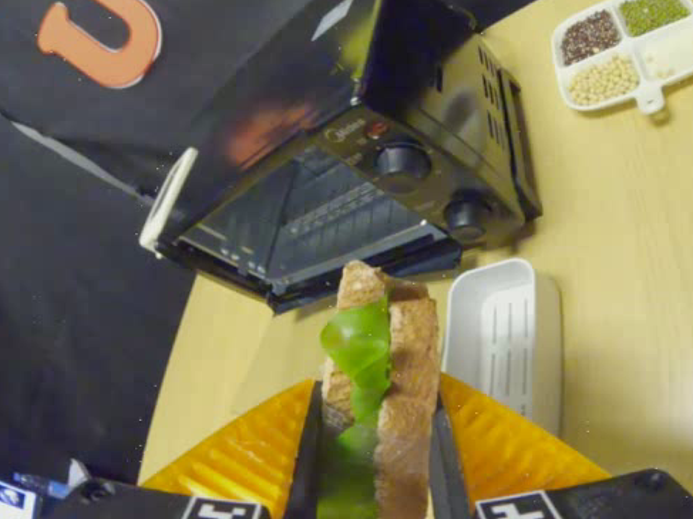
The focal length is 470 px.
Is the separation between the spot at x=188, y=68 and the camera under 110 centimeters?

yes

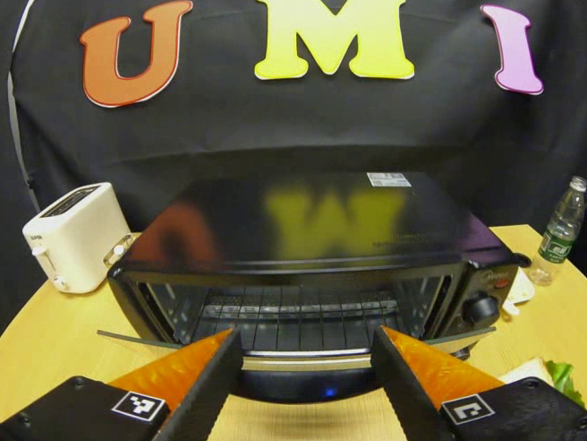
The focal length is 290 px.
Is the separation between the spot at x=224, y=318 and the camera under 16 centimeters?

no

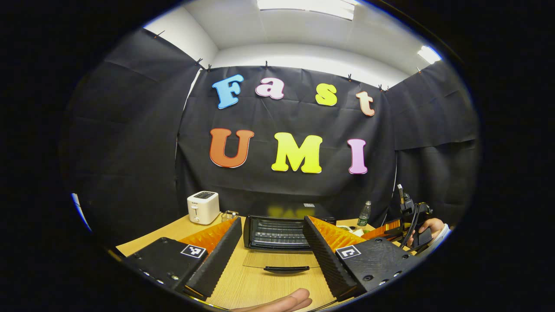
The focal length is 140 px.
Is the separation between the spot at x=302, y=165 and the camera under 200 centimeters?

yes

